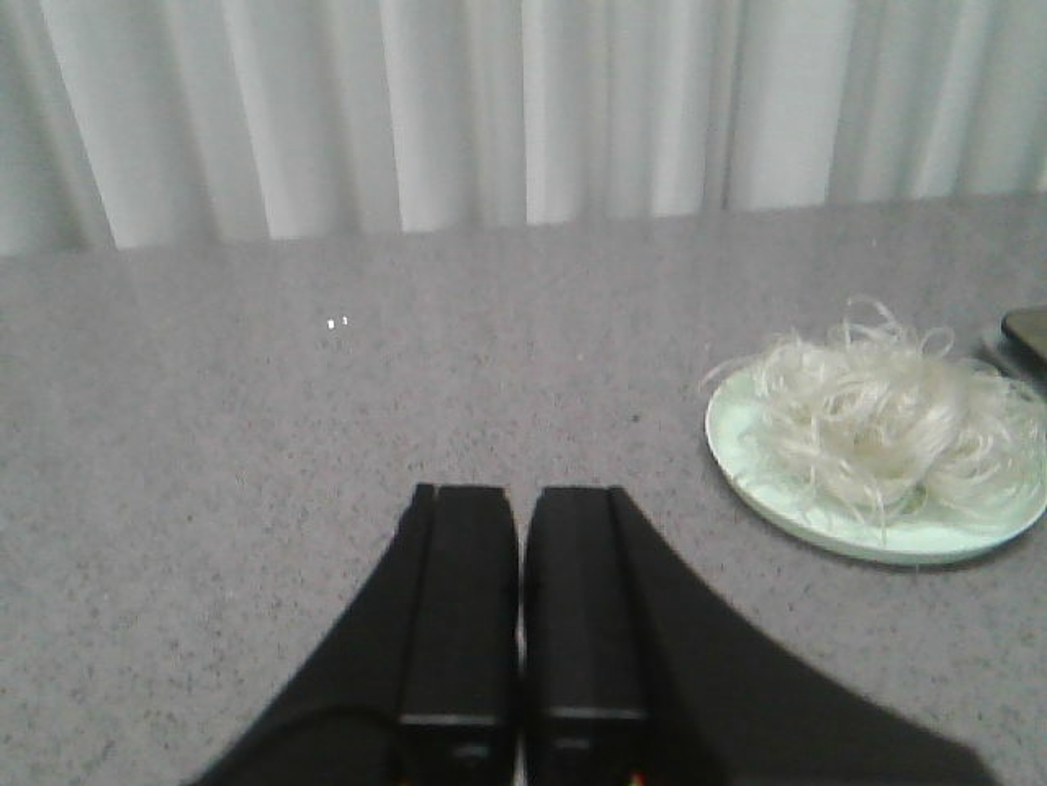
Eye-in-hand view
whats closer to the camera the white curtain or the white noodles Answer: the white noodles
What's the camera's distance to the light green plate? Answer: 41.4 centimeters
